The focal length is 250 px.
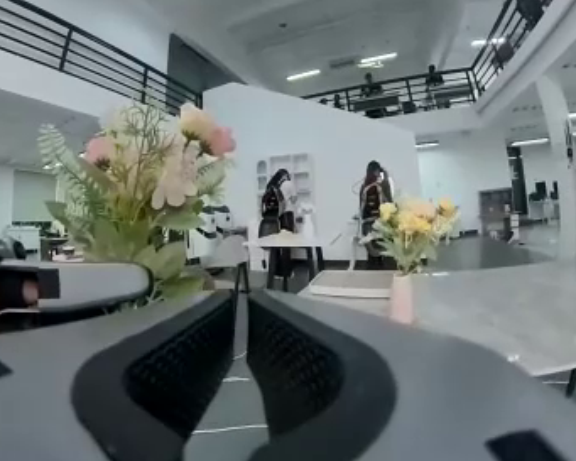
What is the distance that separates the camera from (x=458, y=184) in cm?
508.4

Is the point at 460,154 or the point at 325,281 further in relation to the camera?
the point at 460,154

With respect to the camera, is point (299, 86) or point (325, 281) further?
point (299, 86)

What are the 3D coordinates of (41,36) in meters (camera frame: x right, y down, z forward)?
(-3.100, -2.273, 1.669)

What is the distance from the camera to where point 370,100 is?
5.001 meters

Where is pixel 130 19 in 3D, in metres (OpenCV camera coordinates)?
(-2.711, -3.594, 2.911)

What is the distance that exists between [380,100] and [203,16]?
4.639 m

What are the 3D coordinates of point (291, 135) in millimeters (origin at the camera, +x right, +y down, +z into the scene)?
(83, -1518, 3970)

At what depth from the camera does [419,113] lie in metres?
4.493

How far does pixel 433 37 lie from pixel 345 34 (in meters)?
2.608

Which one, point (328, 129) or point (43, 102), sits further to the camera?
point (328, 129)

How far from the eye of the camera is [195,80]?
15.711ft

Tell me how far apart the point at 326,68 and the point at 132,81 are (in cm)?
602.7

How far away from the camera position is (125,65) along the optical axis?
9.856 feet

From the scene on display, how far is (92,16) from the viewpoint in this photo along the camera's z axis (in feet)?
7.378

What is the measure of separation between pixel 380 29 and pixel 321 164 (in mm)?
5036

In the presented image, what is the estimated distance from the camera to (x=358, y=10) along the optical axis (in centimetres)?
489.6

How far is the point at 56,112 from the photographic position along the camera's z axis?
2389 millimetres

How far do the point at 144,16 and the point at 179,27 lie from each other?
0.907 m

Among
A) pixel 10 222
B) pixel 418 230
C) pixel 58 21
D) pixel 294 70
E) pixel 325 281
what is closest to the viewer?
pixel 418 230

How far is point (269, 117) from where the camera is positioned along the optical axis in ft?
13.257

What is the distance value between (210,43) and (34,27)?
13.090ft

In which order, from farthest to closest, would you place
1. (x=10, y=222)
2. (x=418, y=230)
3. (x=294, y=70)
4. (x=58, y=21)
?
(x=294, y=70), (x=10, y=222), (x=58, y=21), (x=418, y=230)
